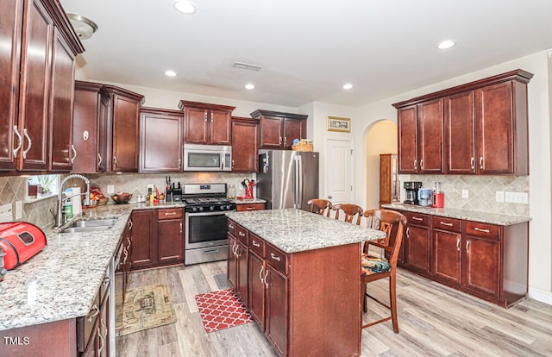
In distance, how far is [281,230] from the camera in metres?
2.15

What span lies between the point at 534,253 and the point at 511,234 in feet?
1.59

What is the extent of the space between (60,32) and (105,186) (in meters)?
2.97

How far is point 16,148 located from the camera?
1.15 metres

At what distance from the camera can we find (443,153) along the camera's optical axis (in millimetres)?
3576

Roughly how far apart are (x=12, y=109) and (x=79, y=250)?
0.97 meters

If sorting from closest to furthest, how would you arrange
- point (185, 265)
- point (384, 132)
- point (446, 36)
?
point (446, 36) → point (185, 265) → point (384, 132)

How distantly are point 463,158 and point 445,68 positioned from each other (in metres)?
1.15

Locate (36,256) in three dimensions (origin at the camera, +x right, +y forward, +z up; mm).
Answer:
(-1411, 1596, -460)

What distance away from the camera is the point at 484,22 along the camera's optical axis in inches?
93.8

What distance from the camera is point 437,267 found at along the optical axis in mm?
3377

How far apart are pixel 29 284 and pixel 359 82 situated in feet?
13.3

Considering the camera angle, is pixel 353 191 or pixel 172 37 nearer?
pixel 172 37

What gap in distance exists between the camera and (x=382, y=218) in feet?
7.89

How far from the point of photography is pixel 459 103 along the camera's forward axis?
11.1 feet

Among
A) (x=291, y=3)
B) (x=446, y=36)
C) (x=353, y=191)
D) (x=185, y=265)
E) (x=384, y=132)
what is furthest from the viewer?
(x=384, y=132)

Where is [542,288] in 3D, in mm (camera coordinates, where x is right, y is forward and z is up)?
(2887, 2938, -1193)

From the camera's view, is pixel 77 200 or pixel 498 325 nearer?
pixel 498 325

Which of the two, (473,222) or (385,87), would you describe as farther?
(385,87)

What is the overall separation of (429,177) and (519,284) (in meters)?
1.69

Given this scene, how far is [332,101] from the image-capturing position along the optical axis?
5023mm

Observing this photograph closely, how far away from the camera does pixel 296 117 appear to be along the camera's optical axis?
510 cm

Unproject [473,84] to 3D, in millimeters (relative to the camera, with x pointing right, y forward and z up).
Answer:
(2339, 3199, 1116)
